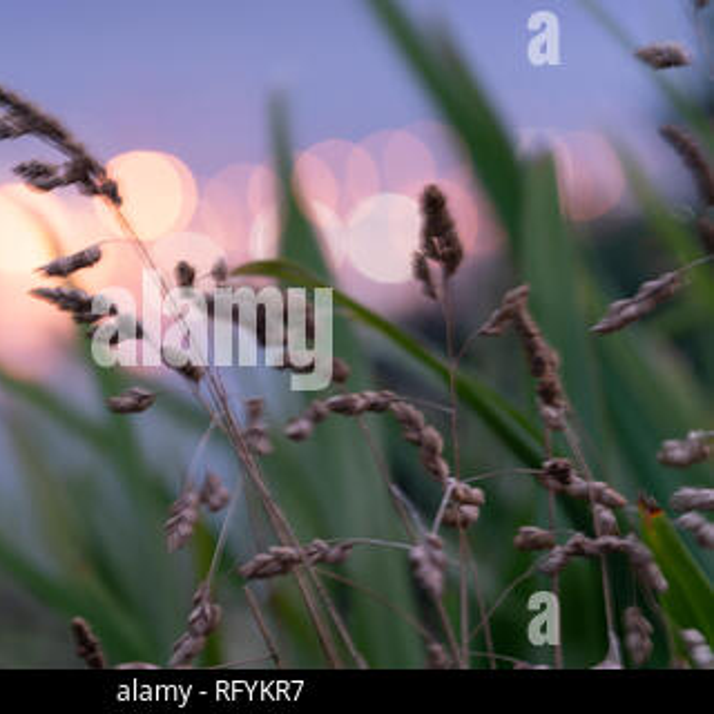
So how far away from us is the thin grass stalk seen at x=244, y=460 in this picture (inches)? 17.1 inches
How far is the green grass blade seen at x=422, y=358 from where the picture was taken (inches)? 21.0 inches
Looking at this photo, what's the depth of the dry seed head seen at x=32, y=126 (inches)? 17.0 inches
